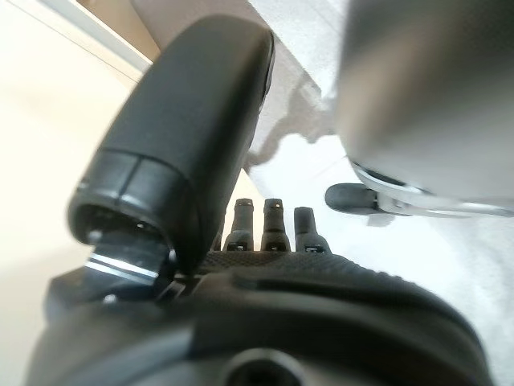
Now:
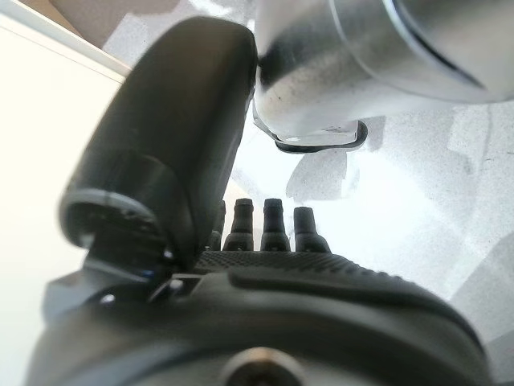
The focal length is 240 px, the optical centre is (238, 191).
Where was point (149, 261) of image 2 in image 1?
on the gripper
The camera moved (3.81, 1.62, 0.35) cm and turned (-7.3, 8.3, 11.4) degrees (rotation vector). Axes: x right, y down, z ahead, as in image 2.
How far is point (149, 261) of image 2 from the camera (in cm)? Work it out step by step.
Same point in image 1: it moves with the camera, so can't triangulate
Depth: about 5.6 cm
